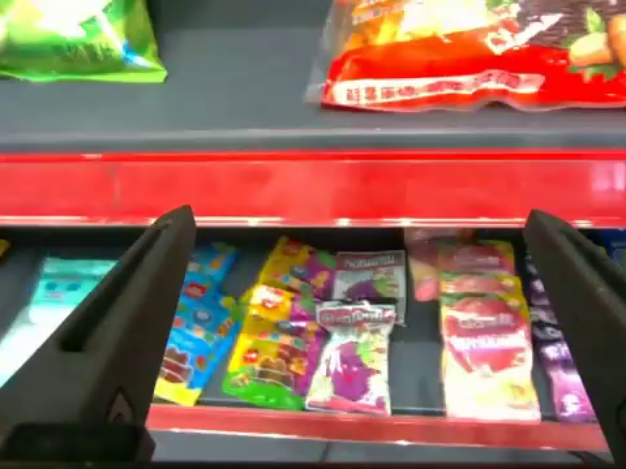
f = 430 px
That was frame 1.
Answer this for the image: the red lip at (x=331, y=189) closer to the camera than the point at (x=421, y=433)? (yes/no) Yes.
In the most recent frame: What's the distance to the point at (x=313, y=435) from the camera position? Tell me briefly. 53.8 cm.
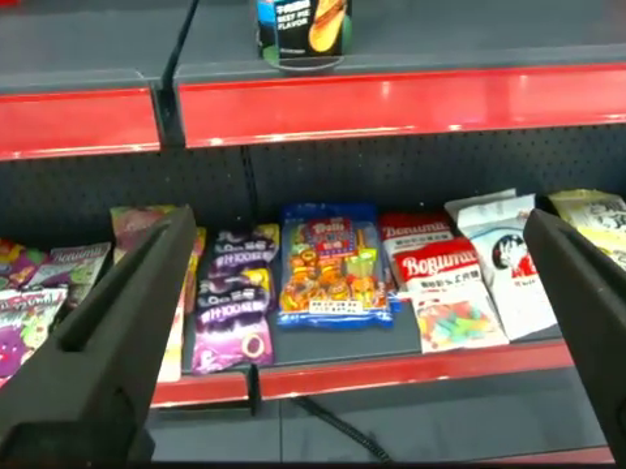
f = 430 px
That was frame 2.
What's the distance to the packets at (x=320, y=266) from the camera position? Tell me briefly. It's 65.5 cm away.
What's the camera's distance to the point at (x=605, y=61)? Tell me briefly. Roughly 28.3 cm from the viewpoint.
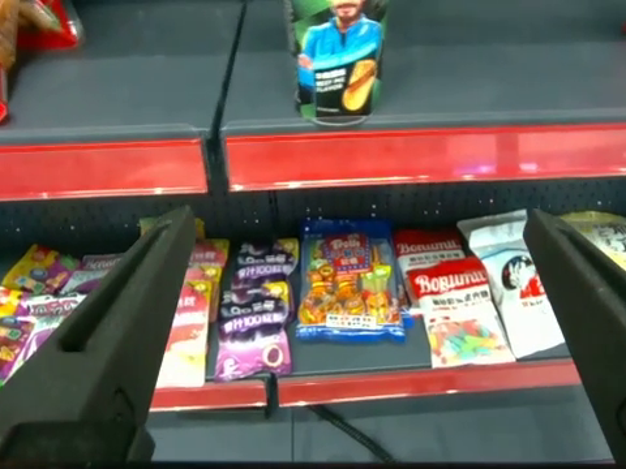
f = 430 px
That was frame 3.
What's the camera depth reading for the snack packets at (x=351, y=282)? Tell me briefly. That's 68.7 cm.
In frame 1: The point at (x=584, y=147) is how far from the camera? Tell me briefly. Close to 20.0 cm.
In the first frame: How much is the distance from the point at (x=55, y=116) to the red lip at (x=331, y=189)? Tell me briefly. approx 16.3 cm
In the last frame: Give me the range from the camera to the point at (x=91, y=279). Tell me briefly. Estimated at 75.0 cm.
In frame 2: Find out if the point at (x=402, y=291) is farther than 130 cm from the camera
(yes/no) No.
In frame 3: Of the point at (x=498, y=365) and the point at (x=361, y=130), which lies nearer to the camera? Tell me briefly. Going with the point at (x=361, y=130).
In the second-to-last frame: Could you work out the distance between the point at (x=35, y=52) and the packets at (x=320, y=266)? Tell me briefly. I'd say 43.2 cm.
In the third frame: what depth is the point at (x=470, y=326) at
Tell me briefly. Maybe 63.8 cm.
